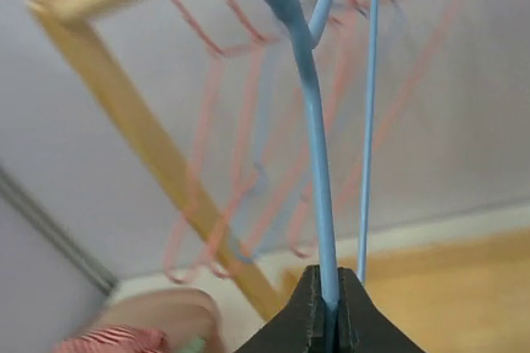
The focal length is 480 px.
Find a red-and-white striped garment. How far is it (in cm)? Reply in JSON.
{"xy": [108, 343], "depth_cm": 72.8}
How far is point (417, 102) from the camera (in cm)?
72.3
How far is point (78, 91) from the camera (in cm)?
78.6
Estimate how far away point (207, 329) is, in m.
0.800
